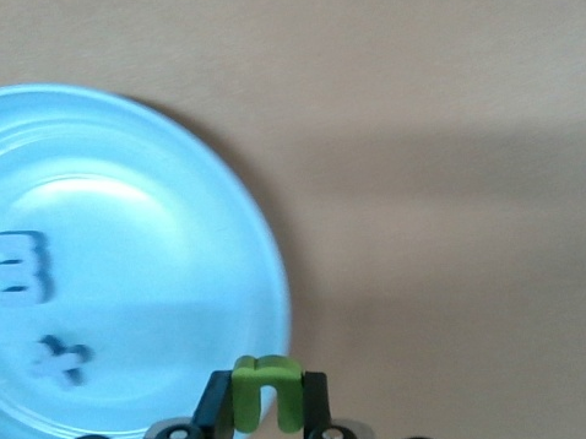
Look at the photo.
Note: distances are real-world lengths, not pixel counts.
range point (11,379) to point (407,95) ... 24.5 centimetres.
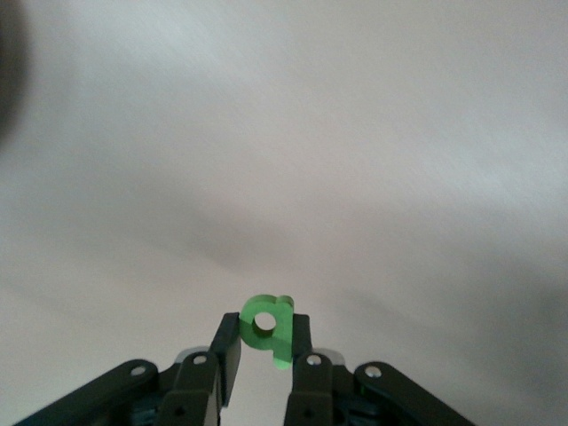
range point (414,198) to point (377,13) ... 11.5 centimetres.
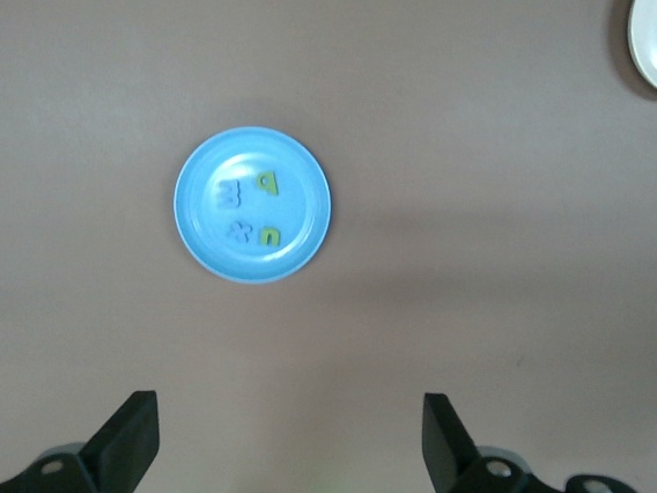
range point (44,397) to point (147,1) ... 54.7 centimetres.
